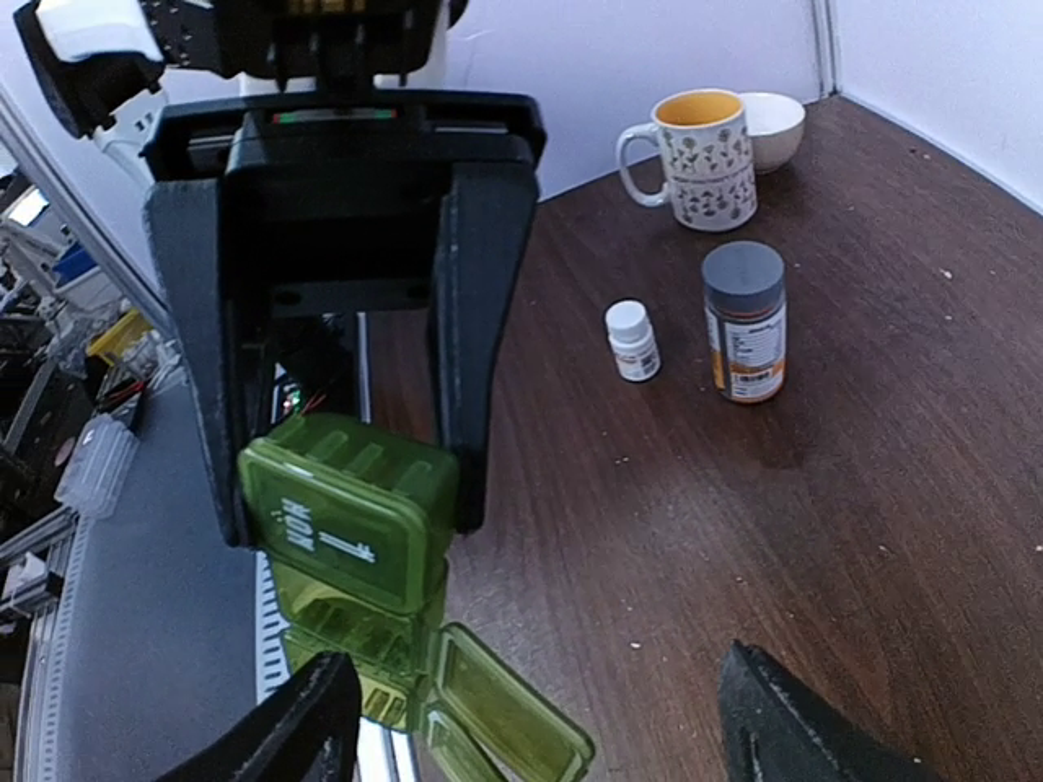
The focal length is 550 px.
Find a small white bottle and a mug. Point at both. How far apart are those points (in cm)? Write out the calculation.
Small white bottle: pixel (631, 338), depth ~ 39.1 cm
Mug: pixel (696, 129), depth ~ 42.2 cm
Gap in the image plane ~ 19.7 cm
Depth gap = 42.2 - 39.1 = 3.1 cm
Total distance = sqrt(gap in the image plane**2 + depth gap**2) = sqrt(19.7**2 + 3.1**2) = 19.9 cm
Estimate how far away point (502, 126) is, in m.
0.13
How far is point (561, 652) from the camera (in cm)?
31.0
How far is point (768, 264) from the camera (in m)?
0.31
